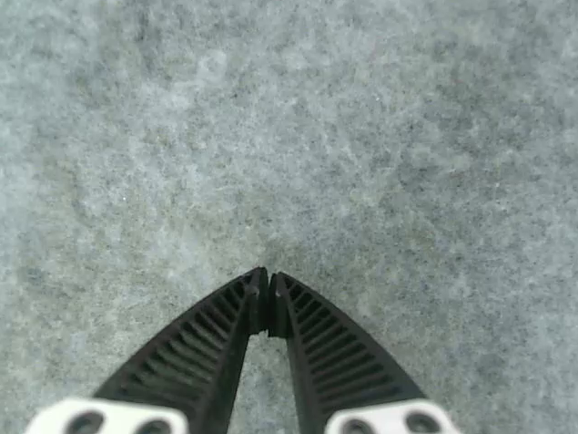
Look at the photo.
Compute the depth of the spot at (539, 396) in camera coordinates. roughly 14.1 centimeters
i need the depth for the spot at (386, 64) roughly 14.9 centimeters
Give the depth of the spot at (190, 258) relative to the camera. roughly 14.2 centimeters
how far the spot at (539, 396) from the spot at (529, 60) roughly 11.7 centimeters
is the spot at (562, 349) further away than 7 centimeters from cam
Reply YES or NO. YES
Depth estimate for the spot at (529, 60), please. roughly 14.9 centimeters
